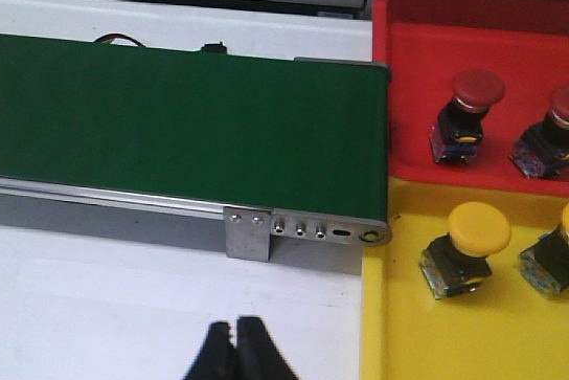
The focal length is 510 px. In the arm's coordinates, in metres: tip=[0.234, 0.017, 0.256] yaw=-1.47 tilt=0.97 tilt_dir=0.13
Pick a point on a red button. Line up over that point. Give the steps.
Red button: at (479, 87)
Spot straight below the gripper: below the image
Error right in the image ≈ 0.174 m
Error up in the image ≈ 0.261 m
Image right, in the arm's axes = (cos(yaw), sin(yaw)) = (cos(-1.47), sin(-1.47)) = (0.101, -0.995)
Image up, in the arm's axes = (-sin(yaw), cos(yaw)) = (0.995, 0.101)
Move = error right × image right + error up × image up = 0.174 × (0.101, -0.995) + 0.261 × (0.995, 0.101) = (0.277, -0.147) m
Goal = tip + move = (0.234, 0.017) + (0.277, -0.147) = (0.511, -0.130) m
Length of the move = √(0.277² + (-0.147)²) = 0.314 m
Already lined up (within 0.02 m)? 0.314 ≥ 0.02, so no
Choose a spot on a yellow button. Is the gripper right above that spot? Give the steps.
Yellow button: at (479, 228)
Spot straight below the gripper: below the image
Error right in the image ≈ 0.142 m
Error up in the image ≈ 0.138 m
Image right, in the arm's axes = (cos(yaw), sin(yaw)) = (cos(-1.47), sin(-1.47)) = (0.101, -0.995)
Image up, in the arm's axes = (-sin(yaw), cos(yaw)) = (0.995, 0.101)
Move = error right × image right + error up × image up = 0.142 × (0.101, -0.995) + 0.138 × (0.995, 0.101) = (0.152, -0.127) m
Goal = tip + move = (0.234, 0.017) + (0.152, -0.127) = (0.386, -0.110) m
Length of the move = √(0.152² + (-0.127)²) = 0.198 m
Lined up (within 0.02 m)? 0.198 ≥ 0.02, so no
